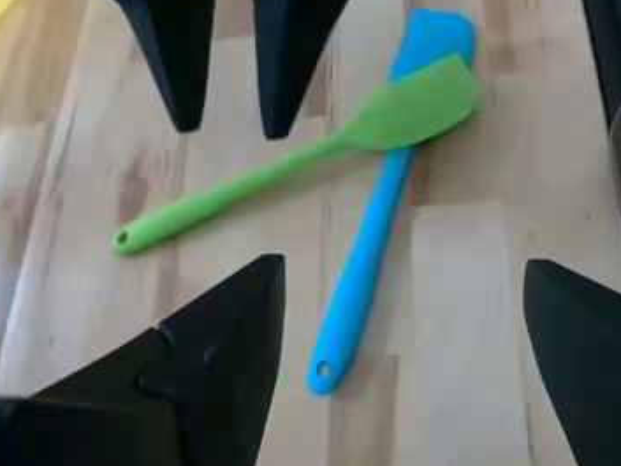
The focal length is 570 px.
1. Which way, right or left, would I slide the gripper in a photo edit to move it toward the green spatula at pixel (291, 166)?
left
2. If this photo were flipped upside down, would the green spatula at pixel (291, 166) appear below the blue spatula at pixel (372, 245)?
yes
